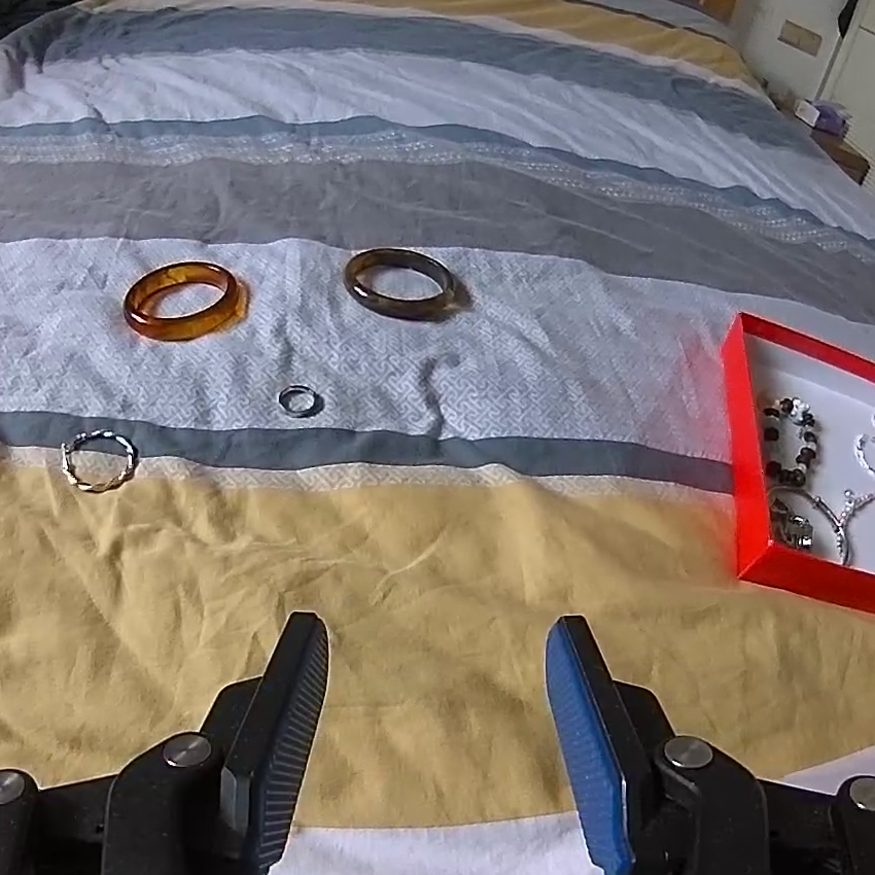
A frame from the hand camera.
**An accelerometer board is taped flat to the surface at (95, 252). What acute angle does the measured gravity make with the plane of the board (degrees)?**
90

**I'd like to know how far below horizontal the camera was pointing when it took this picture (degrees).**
48

